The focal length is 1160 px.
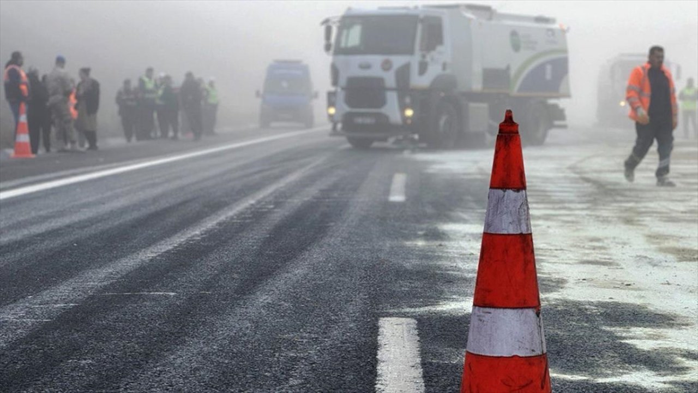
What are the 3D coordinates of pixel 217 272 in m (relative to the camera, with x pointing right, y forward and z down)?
(-0.77, 6.71, 0.44)

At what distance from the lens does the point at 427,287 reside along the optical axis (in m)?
6.31

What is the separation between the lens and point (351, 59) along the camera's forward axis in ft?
76.0

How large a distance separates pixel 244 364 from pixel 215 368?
128 mm

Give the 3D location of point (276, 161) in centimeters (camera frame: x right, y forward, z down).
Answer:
(-116, 1836, -56)

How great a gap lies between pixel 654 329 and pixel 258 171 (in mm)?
10939

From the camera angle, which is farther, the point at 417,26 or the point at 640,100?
the point at 417,26

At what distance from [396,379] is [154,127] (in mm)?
26431

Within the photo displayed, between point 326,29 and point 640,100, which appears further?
point 326,29

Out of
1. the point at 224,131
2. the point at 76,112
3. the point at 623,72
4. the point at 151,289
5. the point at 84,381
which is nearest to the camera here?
the point at 84,381

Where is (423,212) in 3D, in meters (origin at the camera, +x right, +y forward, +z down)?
(0.68, 10.53, 0.15)

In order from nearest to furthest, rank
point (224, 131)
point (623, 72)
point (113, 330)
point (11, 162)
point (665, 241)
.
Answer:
1. point (113, 330)
2. point (665, 241)
3. point (11, 162)
4. point (224, 131)
5. point (623, 72)

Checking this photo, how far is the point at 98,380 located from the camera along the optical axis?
4156mm

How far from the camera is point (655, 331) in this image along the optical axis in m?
5.26

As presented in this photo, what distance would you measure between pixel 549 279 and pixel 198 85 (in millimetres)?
24019

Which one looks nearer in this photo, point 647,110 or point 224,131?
point 647,110

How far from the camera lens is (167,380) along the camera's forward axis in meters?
4.17

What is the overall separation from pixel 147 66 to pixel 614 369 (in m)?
73.6

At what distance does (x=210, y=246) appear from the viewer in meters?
7.87

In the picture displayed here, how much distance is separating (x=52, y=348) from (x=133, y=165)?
503 inches

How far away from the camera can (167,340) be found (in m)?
4.84

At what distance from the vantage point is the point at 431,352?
4.64 m

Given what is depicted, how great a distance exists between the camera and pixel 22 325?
5.15m
